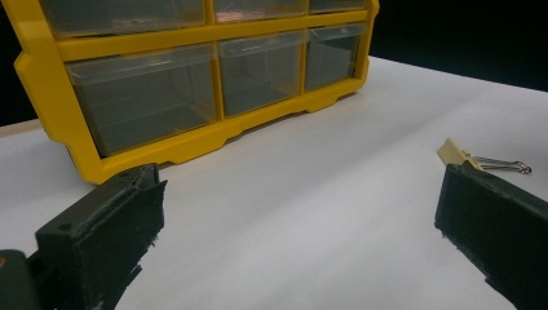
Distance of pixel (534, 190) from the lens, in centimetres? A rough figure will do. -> 25cm
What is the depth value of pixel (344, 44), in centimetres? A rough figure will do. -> 39cm
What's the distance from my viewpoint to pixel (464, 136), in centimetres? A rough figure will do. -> 34cm
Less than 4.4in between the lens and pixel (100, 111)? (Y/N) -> N
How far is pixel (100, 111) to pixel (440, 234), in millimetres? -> 280mm
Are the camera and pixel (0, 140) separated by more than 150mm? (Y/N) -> Y
